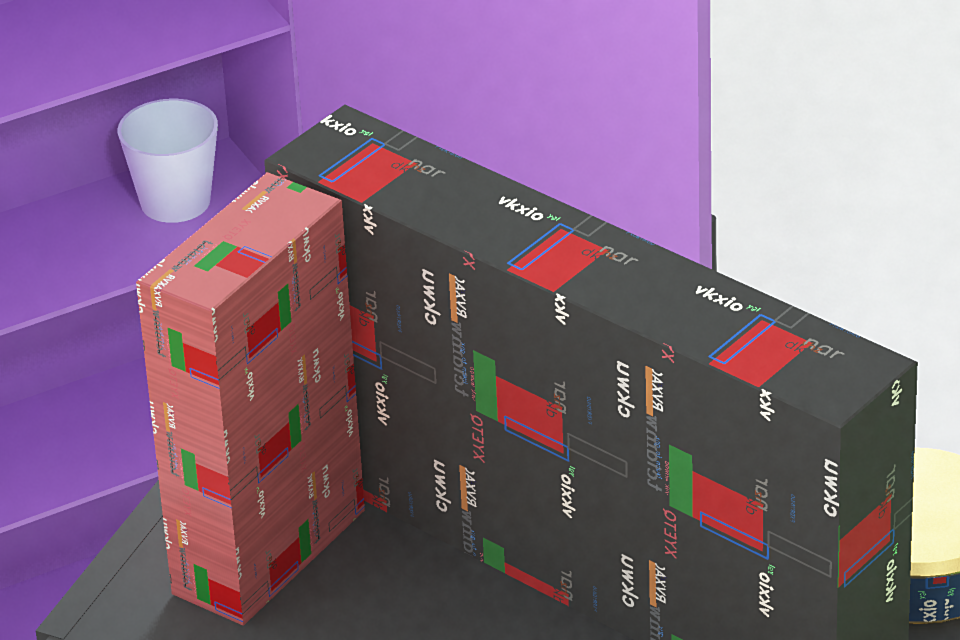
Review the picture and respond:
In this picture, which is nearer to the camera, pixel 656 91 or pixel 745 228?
pixel 656 91

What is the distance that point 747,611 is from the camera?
1.669 m

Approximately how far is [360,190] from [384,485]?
15.5 centimetres

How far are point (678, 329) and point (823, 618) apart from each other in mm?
133

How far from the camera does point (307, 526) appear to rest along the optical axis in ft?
5.799

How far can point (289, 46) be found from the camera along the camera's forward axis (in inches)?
130.14

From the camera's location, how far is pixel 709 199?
3.026 m

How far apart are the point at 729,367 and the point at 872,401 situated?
0.196ft

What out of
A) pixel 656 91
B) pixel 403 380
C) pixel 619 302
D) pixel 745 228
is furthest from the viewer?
pixel 745 228

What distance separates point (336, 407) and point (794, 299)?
2.259 m

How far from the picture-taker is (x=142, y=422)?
11.598 ft

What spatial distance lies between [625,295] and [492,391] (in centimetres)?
9.3

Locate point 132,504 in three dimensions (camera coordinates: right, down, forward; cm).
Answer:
(-31.9, 16.9, 369.8)

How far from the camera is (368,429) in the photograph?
1782mm

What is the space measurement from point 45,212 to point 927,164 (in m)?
1.098

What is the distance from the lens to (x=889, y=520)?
1.638m

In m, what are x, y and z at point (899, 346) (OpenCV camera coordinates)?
(0.408, 0.026, 3.916)

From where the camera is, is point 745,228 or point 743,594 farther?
point 745,228

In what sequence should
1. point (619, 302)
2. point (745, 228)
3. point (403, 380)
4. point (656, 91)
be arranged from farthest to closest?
point (745, 228) > point (656, 91) > point (403, 380) > point (619, 302)

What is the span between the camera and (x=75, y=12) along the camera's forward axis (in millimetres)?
3316

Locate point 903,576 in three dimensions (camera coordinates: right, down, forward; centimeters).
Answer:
(17.5, 10.6, 166.8)

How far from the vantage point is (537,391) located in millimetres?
1688
